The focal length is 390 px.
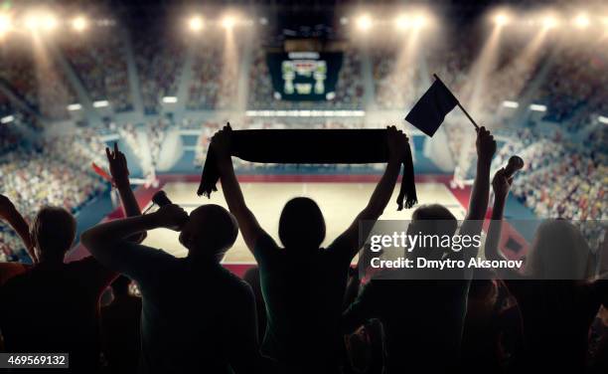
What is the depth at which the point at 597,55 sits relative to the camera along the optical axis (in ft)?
67.5

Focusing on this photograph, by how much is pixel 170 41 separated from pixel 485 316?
26.7 meters

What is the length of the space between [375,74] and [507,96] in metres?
7.59

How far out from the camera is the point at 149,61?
2464cm

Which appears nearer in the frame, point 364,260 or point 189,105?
point 364,260

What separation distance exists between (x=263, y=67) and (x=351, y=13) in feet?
19.8

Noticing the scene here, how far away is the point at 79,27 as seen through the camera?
75.3 ft

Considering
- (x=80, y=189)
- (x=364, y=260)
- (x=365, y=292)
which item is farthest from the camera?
(x=80, y=189)

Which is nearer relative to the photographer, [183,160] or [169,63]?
[183,160]

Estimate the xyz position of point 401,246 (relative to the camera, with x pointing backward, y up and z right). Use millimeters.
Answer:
(-10305, -1556, 2576)

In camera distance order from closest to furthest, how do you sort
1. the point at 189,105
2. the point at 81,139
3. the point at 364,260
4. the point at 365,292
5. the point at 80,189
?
the point at 365,292, the point at 364,260, the point at 80,189, the point at 81,139, the point at 189,105

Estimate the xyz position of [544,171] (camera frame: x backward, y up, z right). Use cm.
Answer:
(-1542, 61, 949)

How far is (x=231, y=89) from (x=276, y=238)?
1445 cm

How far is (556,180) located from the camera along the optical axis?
569 inches

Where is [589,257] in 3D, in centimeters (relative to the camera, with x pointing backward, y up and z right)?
(-219, -39, 160)

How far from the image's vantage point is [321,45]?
14.0 meters

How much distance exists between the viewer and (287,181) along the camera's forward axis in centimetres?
1702

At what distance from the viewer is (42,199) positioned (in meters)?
13.6

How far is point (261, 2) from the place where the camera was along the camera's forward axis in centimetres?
1977

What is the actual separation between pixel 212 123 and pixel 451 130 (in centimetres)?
1283

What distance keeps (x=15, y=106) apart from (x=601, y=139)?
2626 cm

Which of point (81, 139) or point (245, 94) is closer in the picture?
point (81, 139)

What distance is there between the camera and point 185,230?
1.71 m
